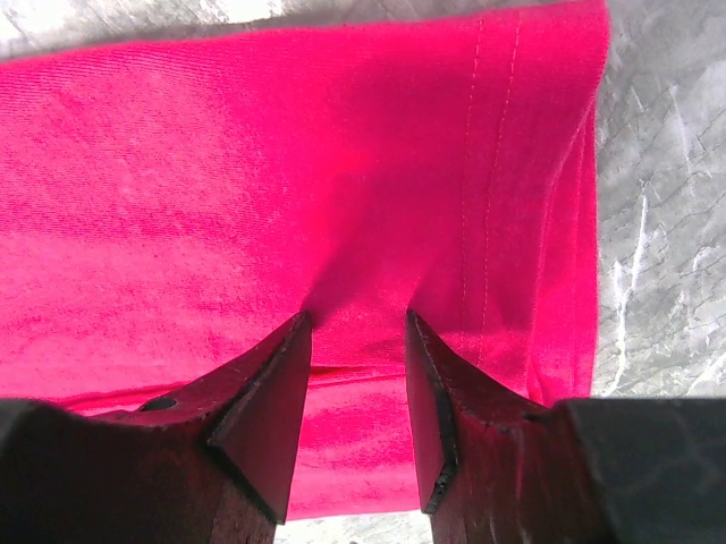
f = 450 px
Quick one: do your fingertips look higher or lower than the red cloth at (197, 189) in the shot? Lower.
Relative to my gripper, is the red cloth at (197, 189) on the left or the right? Left.
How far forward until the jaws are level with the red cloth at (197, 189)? 0.7 in.
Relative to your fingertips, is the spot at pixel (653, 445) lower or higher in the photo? Lower.
